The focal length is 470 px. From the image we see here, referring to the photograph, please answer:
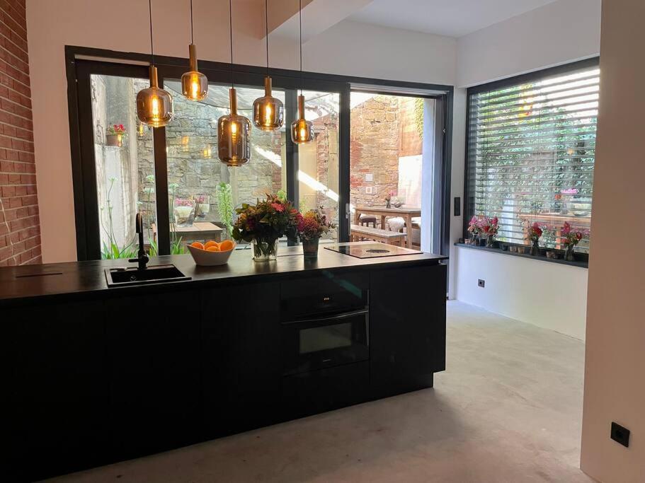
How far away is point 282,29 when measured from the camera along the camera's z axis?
3996 millimetres

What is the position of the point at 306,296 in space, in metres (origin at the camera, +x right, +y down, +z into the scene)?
(-0.09, 0.32, 2.77)

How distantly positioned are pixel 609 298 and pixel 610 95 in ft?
2.97

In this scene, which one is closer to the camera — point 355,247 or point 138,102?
point 138,102

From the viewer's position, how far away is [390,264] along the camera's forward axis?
3.02 m

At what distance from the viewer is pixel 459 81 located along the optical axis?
17.3 feet

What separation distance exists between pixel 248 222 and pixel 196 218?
1510mm

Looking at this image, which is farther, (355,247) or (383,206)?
(383,206)

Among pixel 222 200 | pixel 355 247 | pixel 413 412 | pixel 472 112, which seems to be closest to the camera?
pixel 413 412

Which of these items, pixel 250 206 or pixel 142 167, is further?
pixel 142 167

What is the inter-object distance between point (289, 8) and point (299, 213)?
1.79 m

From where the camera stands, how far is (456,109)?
5.38 metres

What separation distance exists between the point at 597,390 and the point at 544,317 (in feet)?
8.25

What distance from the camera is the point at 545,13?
432 centimetres

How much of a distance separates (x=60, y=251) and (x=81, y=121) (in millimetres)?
1027

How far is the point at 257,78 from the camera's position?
4.21m

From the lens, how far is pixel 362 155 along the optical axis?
10.3 m

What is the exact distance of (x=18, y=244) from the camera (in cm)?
314

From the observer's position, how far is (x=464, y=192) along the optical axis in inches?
218

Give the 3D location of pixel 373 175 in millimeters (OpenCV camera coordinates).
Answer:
(1111, -1451, 10258)

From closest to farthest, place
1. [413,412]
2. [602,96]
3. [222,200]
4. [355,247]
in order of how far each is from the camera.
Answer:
[602,96], [413,412], [355,247], [222,200]

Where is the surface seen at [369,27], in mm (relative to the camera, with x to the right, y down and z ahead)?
(470, -2150, 4730)

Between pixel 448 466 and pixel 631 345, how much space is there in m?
1.03
